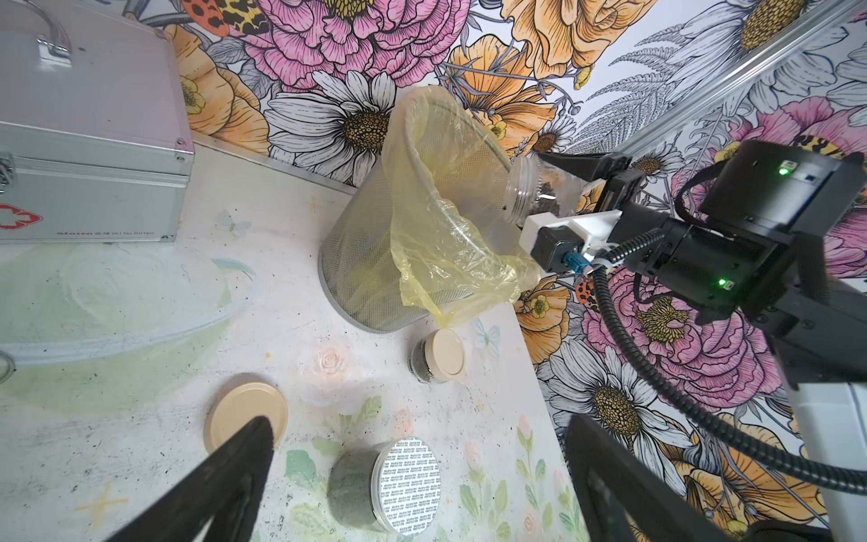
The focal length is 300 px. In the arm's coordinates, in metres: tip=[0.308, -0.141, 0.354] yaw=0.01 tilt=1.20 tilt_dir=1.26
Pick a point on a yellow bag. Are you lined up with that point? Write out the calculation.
Yellow bag: pixel (446, 235)
Spot straight below the gripper: (212, 475)
Offset right in the picture ≈ 0.097 m
Offset up in the picture ≈ 0.184 m
Picture right, in the arm's axes = (cos(yaw), sin(yaw)) = (cos(0.01), sin(0.01)) = (1.000, 0.010)
Picture up, in the arm's axes = (-sin(yaw), cos(yaw)) = (-0.010, 1.000)
Move = offset right · picture right + offset up · picture up = 0.097 · (1.000, 0.010) + 0.184 · (-0.010, 1.000) = (0.095, 0.185) m
Goal = tip + move = (0.308, -0.141) + (0.095, 0.185) = (0.403, 0.044) m
Distance to move = √(0.095² + 0.185²) = 0.208 m
Lined up (within 0.02 m)? 0.208 ≥ 0.02, so no
